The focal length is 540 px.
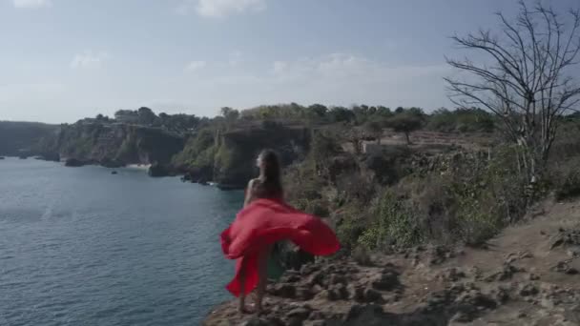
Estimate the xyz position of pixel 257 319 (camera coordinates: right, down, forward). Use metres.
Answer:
(-0.28, 1.35, 4.68)

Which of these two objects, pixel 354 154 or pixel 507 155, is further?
pixel 354 154

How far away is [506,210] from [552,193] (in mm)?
821

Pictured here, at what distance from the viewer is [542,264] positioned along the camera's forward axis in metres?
6.12

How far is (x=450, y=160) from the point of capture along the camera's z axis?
53.1 feet

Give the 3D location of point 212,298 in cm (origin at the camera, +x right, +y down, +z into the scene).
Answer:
(-273, 477, 1905)

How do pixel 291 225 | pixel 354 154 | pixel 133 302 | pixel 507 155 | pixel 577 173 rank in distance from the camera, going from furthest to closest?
1. pixel 354 154
2. pixel 133 302
3. pixel 507 155
4. pixel 577 173
5. pixel 291 225

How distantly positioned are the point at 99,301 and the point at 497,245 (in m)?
15.2

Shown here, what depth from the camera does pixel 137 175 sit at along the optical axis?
75.0 meters

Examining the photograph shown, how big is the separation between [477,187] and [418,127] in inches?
1071

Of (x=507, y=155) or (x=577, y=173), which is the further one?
(x=507, y=155)

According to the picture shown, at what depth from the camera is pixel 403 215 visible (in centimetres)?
1512

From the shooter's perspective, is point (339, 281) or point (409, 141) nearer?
point (339, 281)

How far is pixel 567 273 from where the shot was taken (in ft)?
18.5

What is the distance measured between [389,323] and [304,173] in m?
26.8

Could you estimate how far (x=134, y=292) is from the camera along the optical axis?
19.8 meters

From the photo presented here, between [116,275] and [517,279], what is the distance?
19.3 metres

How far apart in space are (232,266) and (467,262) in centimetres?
1807

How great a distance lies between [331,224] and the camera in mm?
21641

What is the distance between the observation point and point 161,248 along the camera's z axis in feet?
88.6

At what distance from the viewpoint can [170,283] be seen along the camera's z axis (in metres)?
20.9

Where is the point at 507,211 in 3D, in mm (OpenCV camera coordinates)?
(3892, 864, 9734)

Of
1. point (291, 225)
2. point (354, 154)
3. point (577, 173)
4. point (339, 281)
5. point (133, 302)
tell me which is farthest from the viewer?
point (354, 154)
